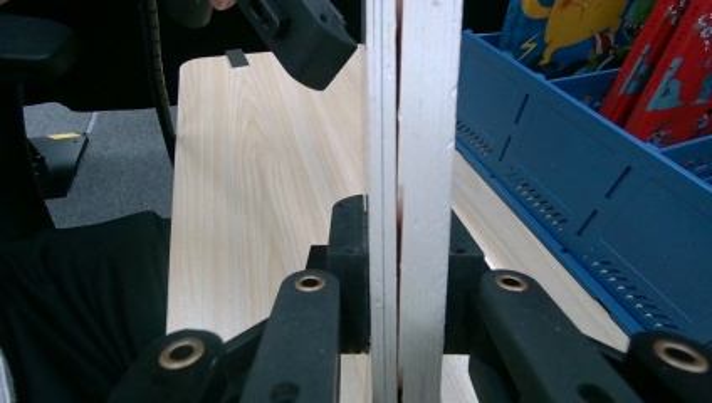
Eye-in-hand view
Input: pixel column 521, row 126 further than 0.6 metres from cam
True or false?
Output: False.
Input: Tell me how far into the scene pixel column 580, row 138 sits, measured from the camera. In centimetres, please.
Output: It's 22.1 centimetres away.
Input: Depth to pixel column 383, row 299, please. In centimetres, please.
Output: 7.1 centimetres from the camera.
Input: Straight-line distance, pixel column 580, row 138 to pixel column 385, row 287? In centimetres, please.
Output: approx 20.7 centimetres
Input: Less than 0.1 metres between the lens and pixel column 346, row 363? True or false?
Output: False.
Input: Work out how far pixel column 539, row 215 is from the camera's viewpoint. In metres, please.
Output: Depth: 0.266 metres.
